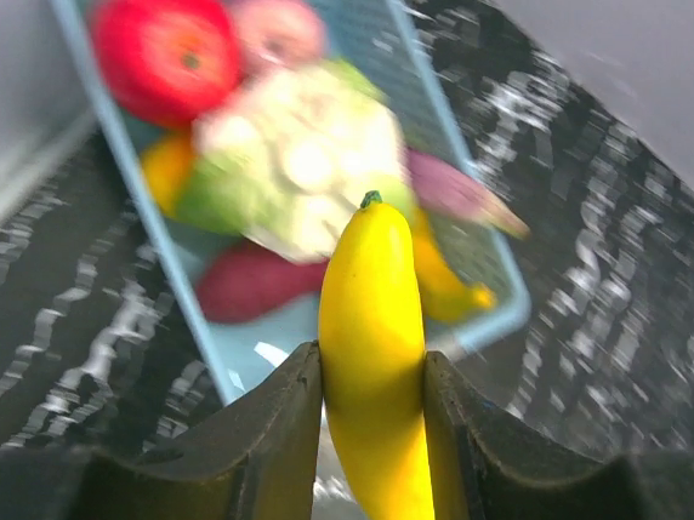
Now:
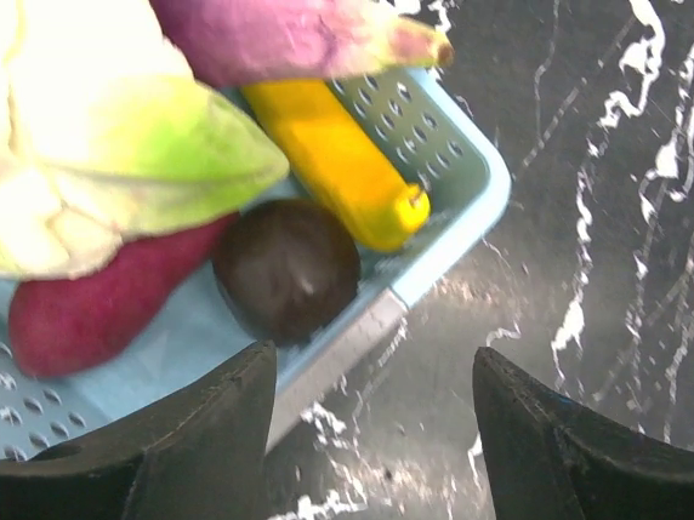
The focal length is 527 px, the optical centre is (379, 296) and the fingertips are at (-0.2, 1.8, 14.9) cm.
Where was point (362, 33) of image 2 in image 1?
[485, 204]
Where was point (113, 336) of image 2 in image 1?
[265, 308]
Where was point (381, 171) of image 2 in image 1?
[451, 278]
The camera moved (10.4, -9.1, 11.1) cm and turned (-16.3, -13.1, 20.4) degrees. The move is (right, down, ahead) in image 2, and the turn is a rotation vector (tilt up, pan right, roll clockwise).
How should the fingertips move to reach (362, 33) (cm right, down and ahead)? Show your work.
Same point in image 1: (485, 204)
Lens distortion: small
Corrected for the turn = (485, 204) rotated by (16.3, 13.1, -20.4) degrees = (559, -37)
Shift in x = 559 - 362 = 197 px
Pixels from centre = 559 - 379 = 180 px
Depth = (focal length * move right - pixels from centre * move ahead) / shift = (527 * 10.4 - 180 * 11.1) / 197 = (5480.8 - 1998) / 197 = 3482.8 / 197 = 17.7 cm
Right of the camera = (x - centre x) * depth / focal length = (362 - 379) * 17.7 / 527 = -0.6 cm
Down from the camera = (y - centre y) * depth / focal length = (33 - 296) * 17.7 / 527 = -8.8 cm
From the fingertips = (right, down, depth) - fingertips = (-0.6, -8.8, 17.7) - (-0.2, 1.8, 14.9) = (-0.4, -10.6, 2.8) cm
Would the fingertips close on that exact spot? no
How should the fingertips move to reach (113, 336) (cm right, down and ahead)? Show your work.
Same point in image 1: (265, 308)
Lens distortion: small
Corrected for the turn = (265, 308) rotated by (16.3, 13.1, -20.4) degrees = (369, 177)
Shift in x = 369 - 113 = 256 px
Pixels from centre = 369 - 379 = -10 px
Depth = (focal length * move right - pixels from centre * move ahead) / shift = (527 * 10.4 - (-10) * 11.1) / 256 = (5480.8 - (-111)) / 256 = 5591.8 / 256 = 21.8 cm
Right of the camera = (x - centre x) * depth / focal length = (113 - 379) * 21.8 / 527 = -11.0 cm
Down from the camera = (y - centre y) * depth / focal length = (336 - 296) * 21.8 / 527 = 1.7 cm
From the fingertips = (right, down, depth) - fingertips = (-11.0, 1.7, 21.8) - (-0.2, 1.8, 14.9) = (-10.8, -0.1, 6.9) cm
Would the fingertips close on that exact spot? no
